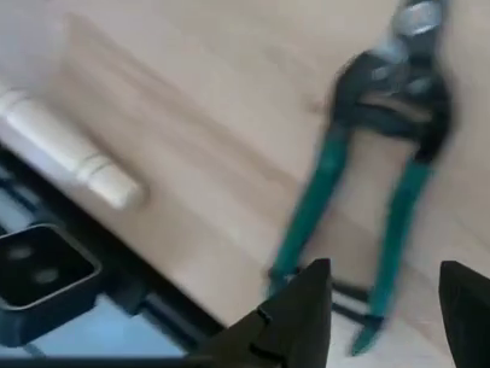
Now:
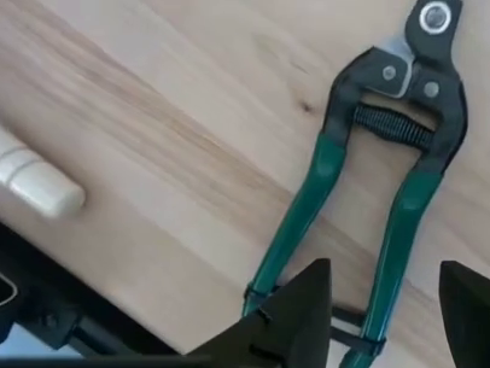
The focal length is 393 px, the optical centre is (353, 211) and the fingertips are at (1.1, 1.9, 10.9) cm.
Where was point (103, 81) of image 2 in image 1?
[156, 97]
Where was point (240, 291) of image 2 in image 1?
[266, 271]
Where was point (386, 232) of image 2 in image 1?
[387, 220]
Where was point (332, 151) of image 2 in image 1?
[335, 147]
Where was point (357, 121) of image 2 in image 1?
[356, 119]
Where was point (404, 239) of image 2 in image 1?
[402, 227]
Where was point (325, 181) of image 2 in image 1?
[330, 175]
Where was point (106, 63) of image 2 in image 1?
[159, 82]
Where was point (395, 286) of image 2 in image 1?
[395, 271]
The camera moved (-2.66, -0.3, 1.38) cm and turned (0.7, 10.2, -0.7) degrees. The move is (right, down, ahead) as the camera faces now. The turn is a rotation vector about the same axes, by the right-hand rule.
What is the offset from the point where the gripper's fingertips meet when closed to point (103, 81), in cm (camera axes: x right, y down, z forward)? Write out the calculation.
In image 1: (156, 97)
Lens distortion: small
With the camera's turn undone = (156, 97) rotated by (-0.7, -10.2, 0.7) degrees = (61, 86)
Shift in x = 61 - 103 = -42 px
Pixels from centre = 61 - 353 = -292 px
Depth = (focal length × move right - pixels from centre × move ahead) / shift = (393 × (-2.66) - (-292) × 1.38) / (-42) = (-1045.38 - (-402.96)) / (-42) = -642.42 / (-42) = 15.3 cm
Right of the camera = (x - centre x) × depth / focal length = (103 - 353) × 15.3 / 393 = -9.7 cm
Down from the camera = (y - centre y) × depth / focal length = (81 - 211) × 15.3 / 393 = -5.1 cm
Offset = (right, down, depth) - fingertips = (-9.7, -5.1, 15.3) - (1.1, 1.9, 10.9) = (-10.8, -7.0, 4.4) cm
Between the fingers? no
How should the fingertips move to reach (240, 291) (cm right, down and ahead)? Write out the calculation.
In image 1: (266, 271)
Lens distortion: small
With the camera's turn undone = (266, 271) rotated by (-0.7, -10.2, 0.7) degrees = (188, 278)
Shift in x = 188 - 240 = -52 px
Pixels from centre = 188 - 353 = -165 px
Depth = (focal length × move right - pixels from centre × move ahead) / shift = (393 × (-2.66) - (-165) × 1.38) / (-52) = (-1045.38 - (-227.7)) / (-52) = -817.68 / (-52) = 15.7 cm
Right of the camera = (x - centre x) × depth / focal length = (240 - 353) × 15.7 / 393 = -4.5 cm
Down from the camera = (y - centre y) × depth / focal length = (291 - 211) × 15.7 / 393 = 3.2 cm
Offset = (right, down, depth) - fingertips = (-4.5, 3.2, 15.7) - (1.1, 1.9, 10.9) = (-5.6, 1.3, 4.8) cm
Between the fingers? no
